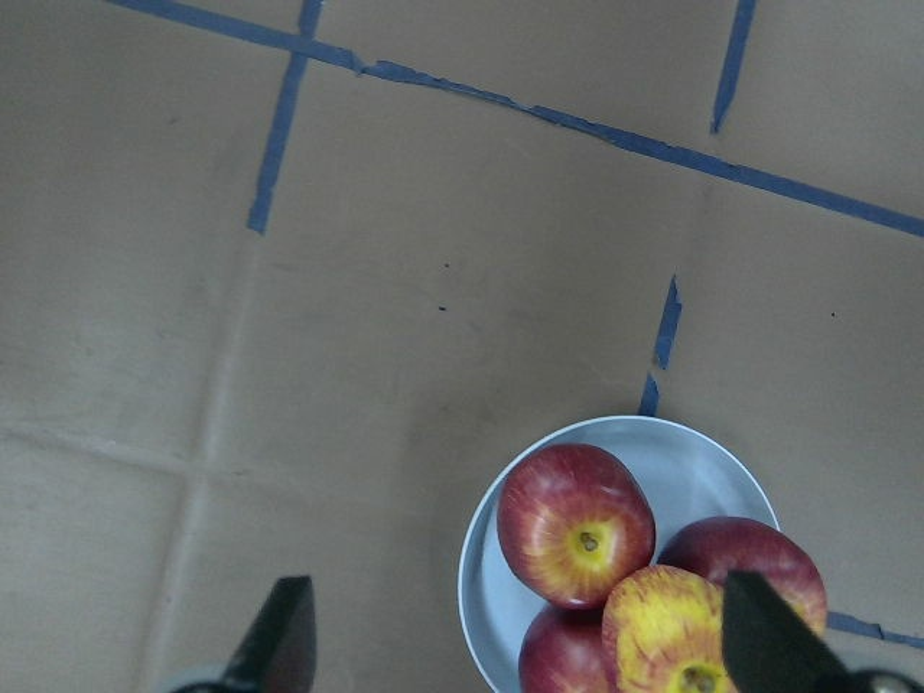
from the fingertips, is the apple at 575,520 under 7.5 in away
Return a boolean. True
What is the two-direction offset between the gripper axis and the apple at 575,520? Right 1.5 in; down 1.4 in
